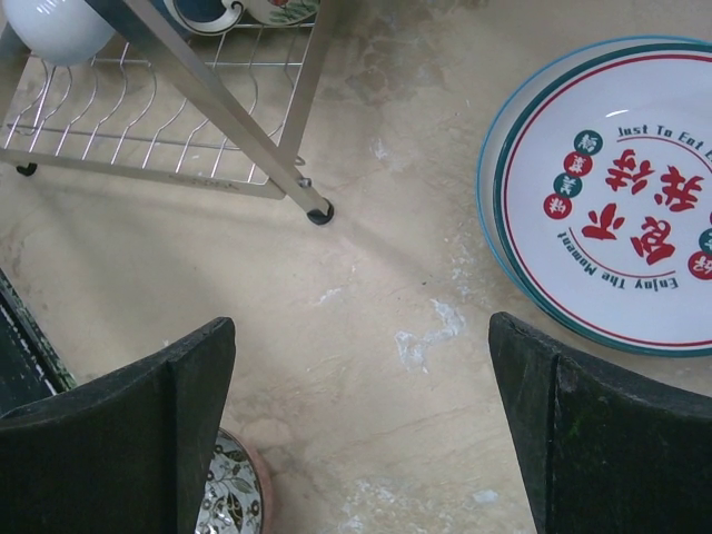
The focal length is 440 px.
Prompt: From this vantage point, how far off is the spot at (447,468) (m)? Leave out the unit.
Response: 0.309

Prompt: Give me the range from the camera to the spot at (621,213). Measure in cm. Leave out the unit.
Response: 28.7

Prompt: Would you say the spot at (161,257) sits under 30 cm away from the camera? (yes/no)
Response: No

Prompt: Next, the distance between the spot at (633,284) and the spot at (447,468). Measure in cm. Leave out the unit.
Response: 17.7

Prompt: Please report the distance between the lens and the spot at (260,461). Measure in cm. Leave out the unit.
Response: 33.5

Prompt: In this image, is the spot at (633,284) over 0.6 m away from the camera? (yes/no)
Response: No

